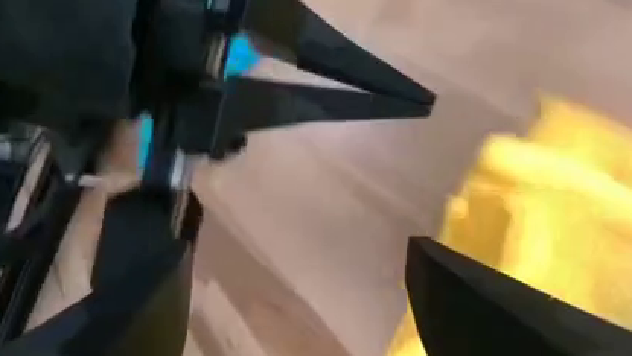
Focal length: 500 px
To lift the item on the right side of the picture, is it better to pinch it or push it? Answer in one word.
Pinch

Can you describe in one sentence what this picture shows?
A blurry close-up shows a black robotic gripper with bits of blue on the left and a bright yellow, cloth-like item on the right, over a brownish surface.

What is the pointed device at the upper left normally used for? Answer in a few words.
Gripping and picking up objects

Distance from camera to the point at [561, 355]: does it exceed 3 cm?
yes

